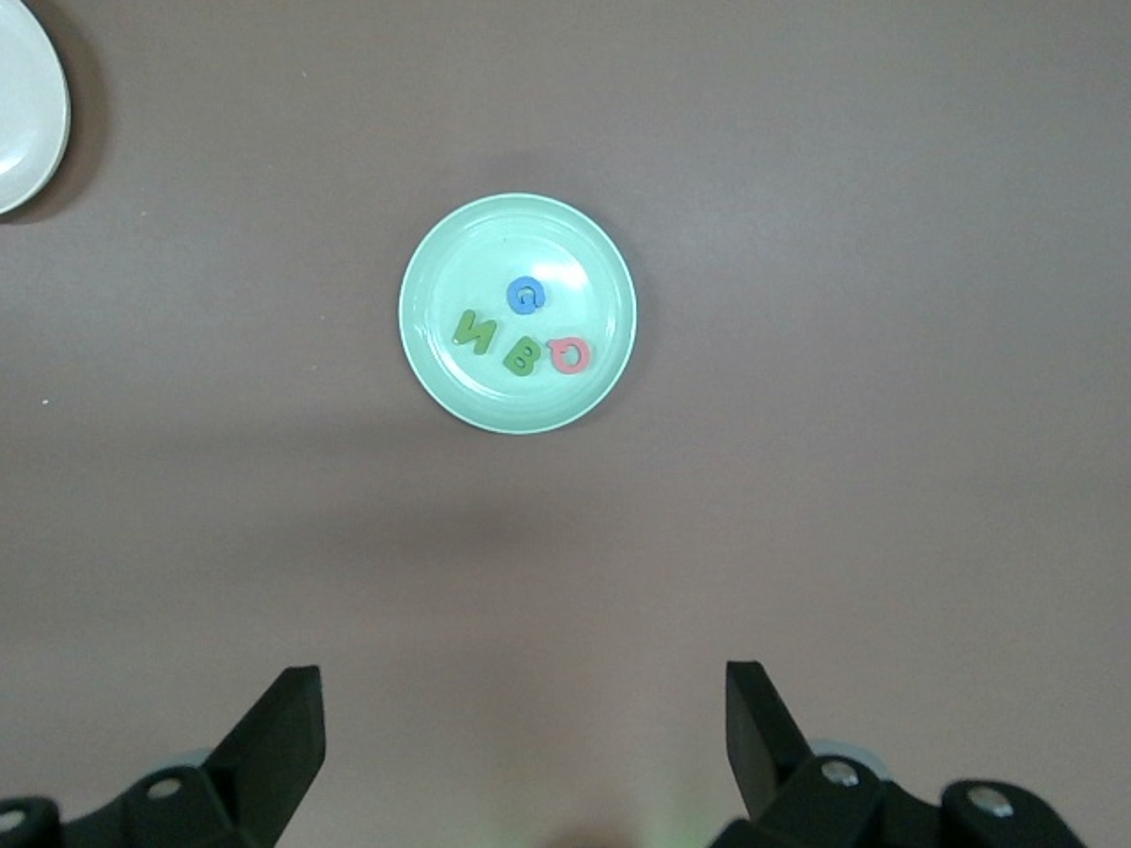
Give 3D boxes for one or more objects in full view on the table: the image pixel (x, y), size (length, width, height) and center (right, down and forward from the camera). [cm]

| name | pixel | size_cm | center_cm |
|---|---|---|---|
| mint green plate | [518, 311] | [19.4, 19.3, 1.9] | [-4.0, -9.2, 58.5] |

